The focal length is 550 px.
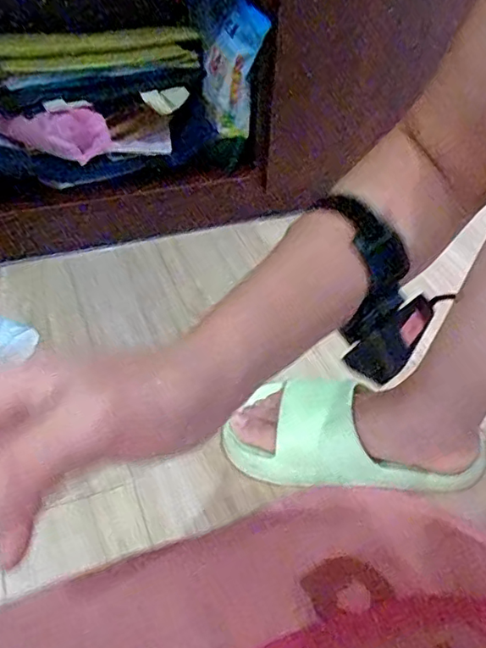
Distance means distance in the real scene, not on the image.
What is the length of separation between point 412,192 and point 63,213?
594 mm

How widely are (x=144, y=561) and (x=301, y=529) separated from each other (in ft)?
0.276

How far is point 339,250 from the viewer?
306 mm

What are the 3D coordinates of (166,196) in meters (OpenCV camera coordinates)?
(-0.114, -0.190, 0.849)

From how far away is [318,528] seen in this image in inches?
11.34

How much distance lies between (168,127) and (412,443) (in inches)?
21.48

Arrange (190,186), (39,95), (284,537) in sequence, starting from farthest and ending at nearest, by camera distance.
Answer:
(190,186) → (39,95) → (284,537)

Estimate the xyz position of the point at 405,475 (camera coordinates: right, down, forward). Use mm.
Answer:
(159, 148, 518)

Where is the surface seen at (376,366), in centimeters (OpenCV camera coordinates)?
(8.1, 2.6, 32.7)

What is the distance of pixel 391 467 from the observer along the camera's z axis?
517 mm

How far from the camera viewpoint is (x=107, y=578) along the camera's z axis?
0.243 metres

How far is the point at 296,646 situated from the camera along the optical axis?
217 mm

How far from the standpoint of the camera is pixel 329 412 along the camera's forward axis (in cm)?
52.3

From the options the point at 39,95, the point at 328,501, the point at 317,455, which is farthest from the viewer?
the point at 39,95

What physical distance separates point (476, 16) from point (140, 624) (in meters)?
0.334

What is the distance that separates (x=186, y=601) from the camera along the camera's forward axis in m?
0.237

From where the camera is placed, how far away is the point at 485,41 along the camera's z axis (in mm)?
294

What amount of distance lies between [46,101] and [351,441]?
0.525m

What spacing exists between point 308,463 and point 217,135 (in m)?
0.515

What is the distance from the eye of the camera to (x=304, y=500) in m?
0.307

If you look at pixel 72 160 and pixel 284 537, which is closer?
pixel 284 537

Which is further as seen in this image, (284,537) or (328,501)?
(328,501)

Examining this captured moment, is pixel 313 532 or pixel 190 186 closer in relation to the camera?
pixel 313 532
